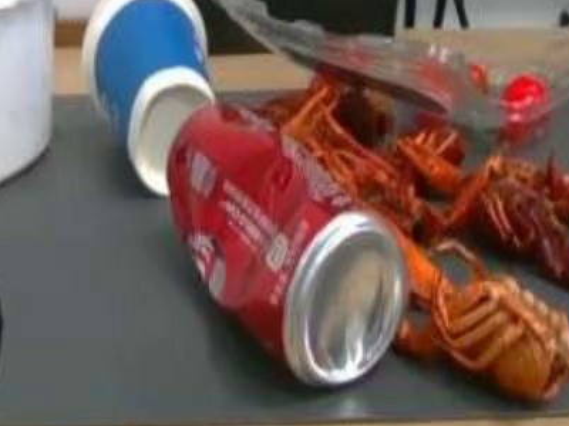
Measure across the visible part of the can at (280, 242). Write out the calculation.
Physical size ≈ 13.7 cm
Endpoints: (174, 145), (391, 344)
Apparent size = sqrt((391 - 174)^2 + (344 - 145)^2) = 294 px
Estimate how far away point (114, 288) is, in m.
0.341
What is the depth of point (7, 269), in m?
0.360
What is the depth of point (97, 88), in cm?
47.6
